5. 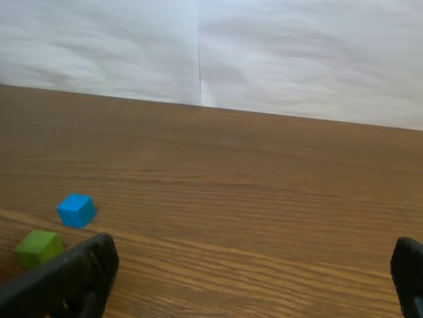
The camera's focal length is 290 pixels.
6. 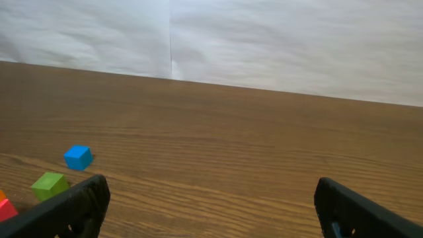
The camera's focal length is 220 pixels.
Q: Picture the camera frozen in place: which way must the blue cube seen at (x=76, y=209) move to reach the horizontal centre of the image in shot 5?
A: right
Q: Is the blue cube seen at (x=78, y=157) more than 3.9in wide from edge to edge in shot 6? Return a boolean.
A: false
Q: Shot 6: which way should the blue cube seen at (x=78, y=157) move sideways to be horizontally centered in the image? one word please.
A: right
